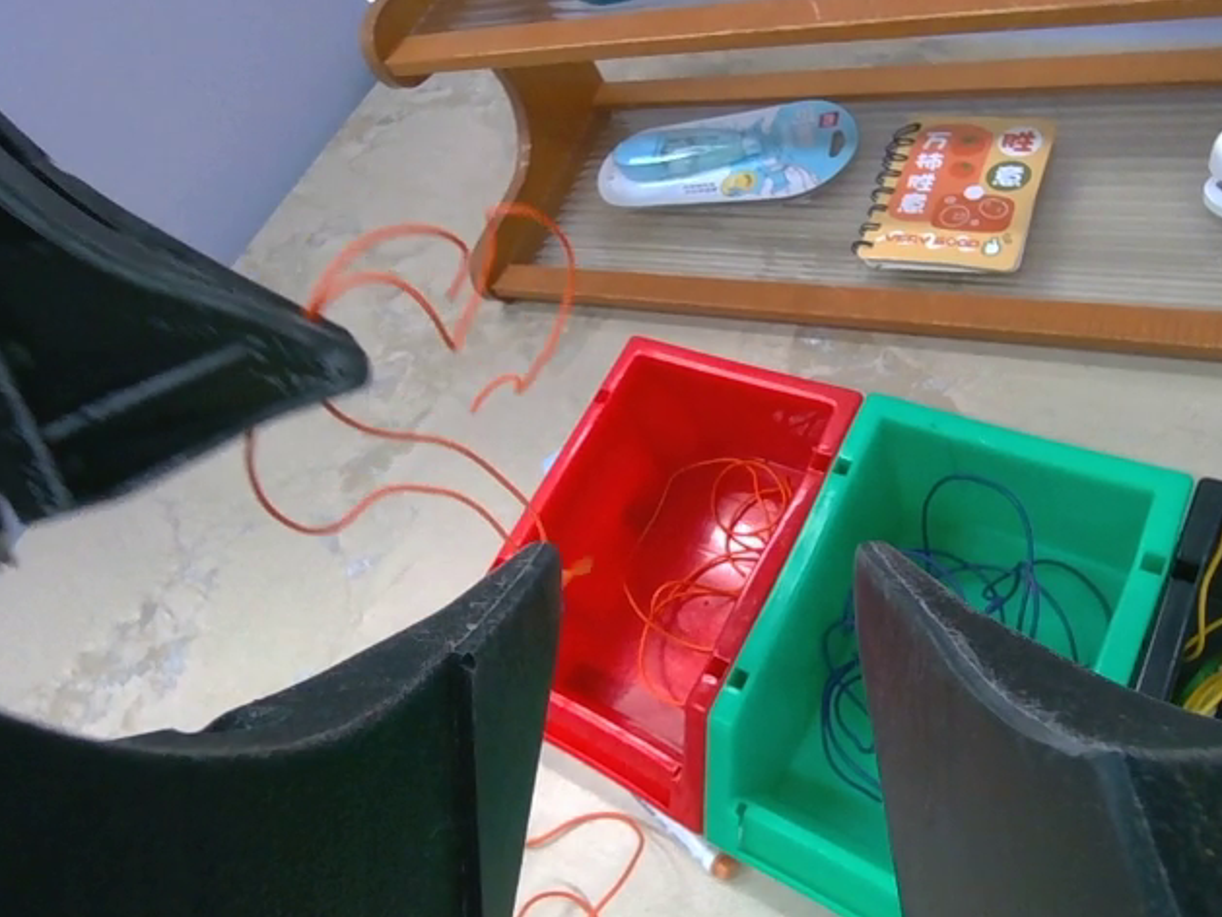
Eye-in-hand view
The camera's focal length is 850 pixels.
Q: To group a napkin with the notebook, which side of the photo, right or left, should it be placed on? Answer in JSON.
A: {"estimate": "right"}
Q: The notebook would fall on which page of a book spread, right or left, if the image is printed mirrored? Answer in JSON.
A: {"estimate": "left"}
